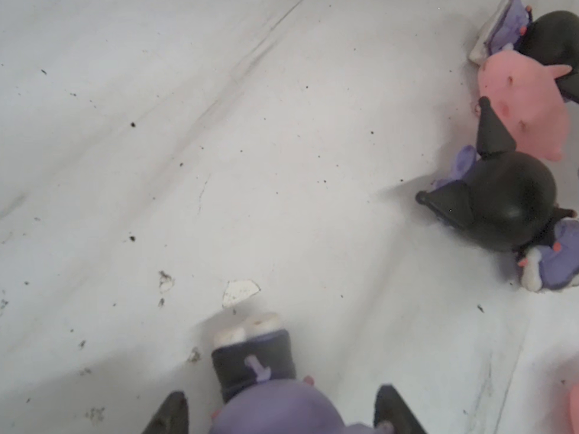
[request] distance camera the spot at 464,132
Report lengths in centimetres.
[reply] Estimated at 18.7 cm.
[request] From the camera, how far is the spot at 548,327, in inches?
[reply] I'd estimate 6.3 in.
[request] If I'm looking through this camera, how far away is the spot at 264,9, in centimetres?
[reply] It's roughly 18.5 cm from the lens.
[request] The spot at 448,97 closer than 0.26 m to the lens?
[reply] Yes.
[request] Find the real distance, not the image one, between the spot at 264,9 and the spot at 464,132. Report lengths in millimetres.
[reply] About 110 mm.
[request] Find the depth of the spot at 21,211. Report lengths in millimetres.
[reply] Roughly 129 mm.
